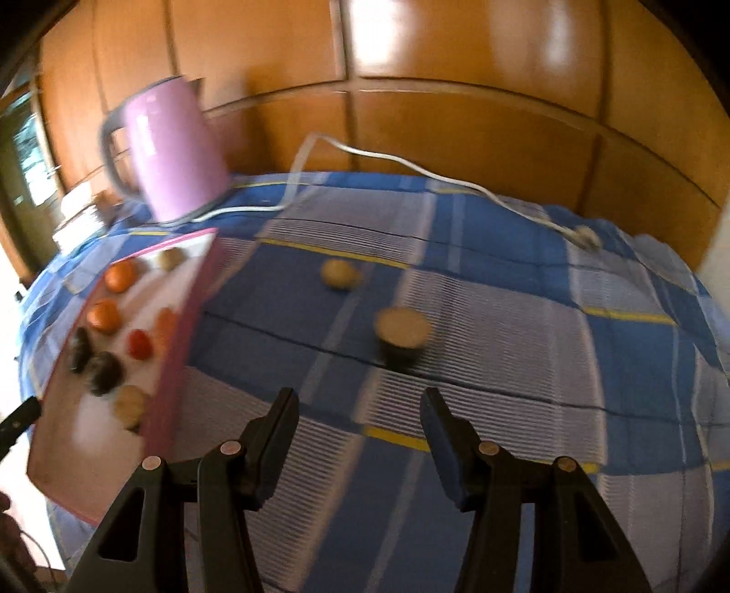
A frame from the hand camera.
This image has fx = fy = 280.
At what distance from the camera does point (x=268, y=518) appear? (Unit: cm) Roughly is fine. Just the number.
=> 12
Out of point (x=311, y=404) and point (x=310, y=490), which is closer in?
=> point (x=310, y=490)
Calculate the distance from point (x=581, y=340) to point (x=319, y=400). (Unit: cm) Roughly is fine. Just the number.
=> 22
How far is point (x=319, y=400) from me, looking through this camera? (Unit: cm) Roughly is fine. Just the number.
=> 17
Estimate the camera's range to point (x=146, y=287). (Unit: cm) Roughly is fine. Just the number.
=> 26
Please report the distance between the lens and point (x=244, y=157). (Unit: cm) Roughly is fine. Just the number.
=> 46
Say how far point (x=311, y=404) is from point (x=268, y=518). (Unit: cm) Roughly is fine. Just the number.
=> 8
